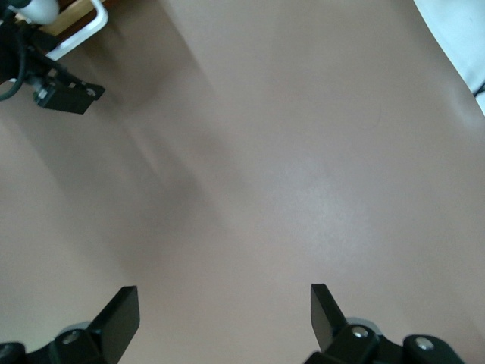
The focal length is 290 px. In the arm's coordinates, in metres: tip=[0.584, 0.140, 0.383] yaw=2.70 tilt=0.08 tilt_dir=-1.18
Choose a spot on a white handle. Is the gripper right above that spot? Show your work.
White handle: at (92, 28)
Spot straight below the gripper: (248, 201)
Gap right in the picture ≈ -0.201 m
Gap up in the picture ≈ 0.254 m
Picture right, in the arm's axes = (cos(yaw), sin(yaw)) = (cos(2.70), sin(2.70)) = (-0.904, 0.427)
Picture up, in the arm's axes = (-sin(yaw), cos(yaw)) = (-0.427, -0.904)
Move = gap right × picture right + gap up × picture up = -0.201 × (-0.904, 0.427) + 0.254 × (-0.427, -0.904) = (0.073, -0.315) m
Target = tip + move = (0.584, 0.140) + (0.073, -0.315) = (0.657, -0.175) m
Length of the move = √(0.073² + (-0.315)²) = 0.323 m
Lined up (within 0.02 m)? 0.323 ≥ 0.02, so no
